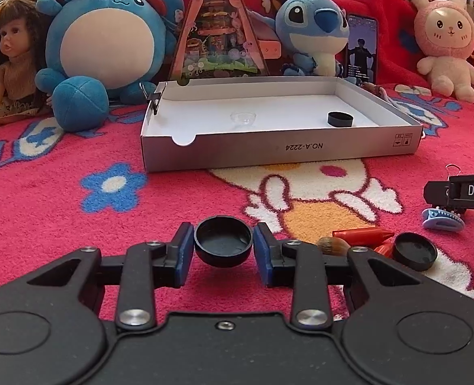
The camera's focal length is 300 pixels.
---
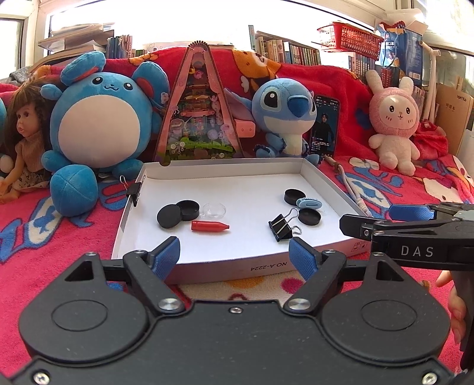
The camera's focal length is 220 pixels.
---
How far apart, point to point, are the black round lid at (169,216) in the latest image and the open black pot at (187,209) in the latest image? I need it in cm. 2.8 cm
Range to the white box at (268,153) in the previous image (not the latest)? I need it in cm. 27.3 cm
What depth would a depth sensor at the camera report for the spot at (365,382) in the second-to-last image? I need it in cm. 4.4 cm
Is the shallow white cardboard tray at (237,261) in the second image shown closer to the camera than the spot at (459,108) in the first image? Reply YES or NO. YES
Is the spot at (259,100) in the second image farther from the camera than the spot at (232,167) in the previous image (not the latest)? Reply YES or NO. YES
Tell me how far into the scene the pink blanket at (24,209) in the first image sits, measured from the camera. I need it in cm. 21.0 cm
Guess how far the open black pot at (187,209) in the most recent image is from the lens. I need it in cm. 28.4 cm
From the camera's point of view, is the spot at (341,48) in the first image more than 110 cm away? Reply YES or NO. NO
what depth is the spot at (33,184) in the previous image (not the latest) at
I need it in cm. 24.2 cm
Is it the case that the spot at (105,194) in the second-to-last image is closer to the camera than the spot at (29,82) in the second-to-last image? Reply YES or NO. YES
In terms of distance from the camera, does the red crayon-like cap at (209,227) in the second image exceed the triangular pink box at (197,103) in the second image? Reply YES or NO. NO
